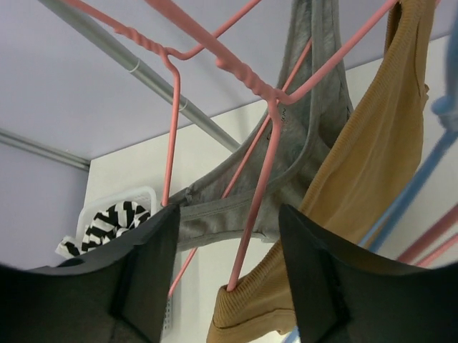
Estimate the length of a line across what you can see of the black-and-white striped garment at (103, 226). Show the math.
True size ≈ 22.9 cm
Endpoints: (56, 250), (142, 207)
Size in the image = √((142 − 56)² + (250 − 207)²) = 96 px
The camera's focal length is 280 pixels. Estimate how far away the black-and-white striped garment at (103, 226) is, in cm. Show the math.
Distance = focal length × true size ÷ size in the image = 280 × 22.9 ÷ 96 = 66.8 cm
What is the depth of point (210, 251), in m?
0.616
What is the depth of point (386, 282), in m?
0.047
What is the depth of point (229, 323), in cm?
16.9
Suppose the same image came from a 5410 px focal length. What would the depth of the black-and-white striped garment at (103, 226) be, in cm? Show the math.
Distance = focal length × true size ÷ size in the image = 5410 × 22.9 ÷ 96 = 1290.5 cm
